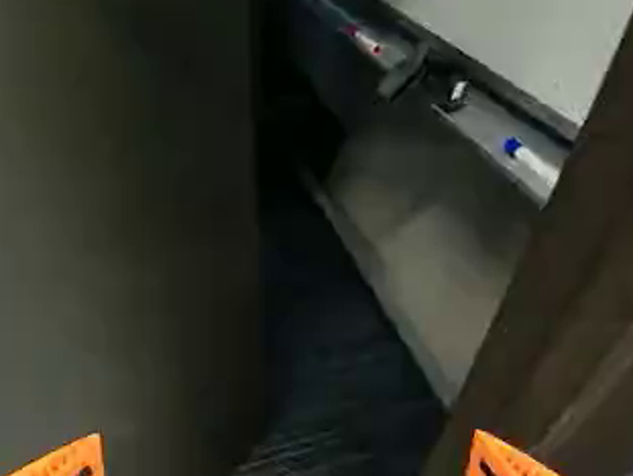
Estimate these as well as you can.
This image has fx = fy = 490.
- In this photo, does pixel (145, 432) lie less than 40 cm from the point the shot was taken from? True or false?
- false
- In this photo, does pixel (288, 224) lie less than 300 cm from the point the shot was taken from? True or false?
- true
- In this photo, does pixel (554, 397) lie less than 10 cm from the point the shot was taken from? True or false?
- false
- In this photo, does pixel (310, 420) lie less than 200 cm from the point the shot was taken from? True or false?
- true
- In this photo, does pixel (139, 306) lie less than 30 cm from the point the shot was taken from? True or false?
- false
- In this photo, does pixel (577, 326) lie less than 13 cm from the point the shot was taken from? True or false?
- false
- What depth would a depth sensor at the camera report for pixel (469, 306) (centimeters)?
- 111.5 cm
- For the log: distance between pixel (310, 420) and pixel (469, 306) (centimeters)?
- 44.9 cm
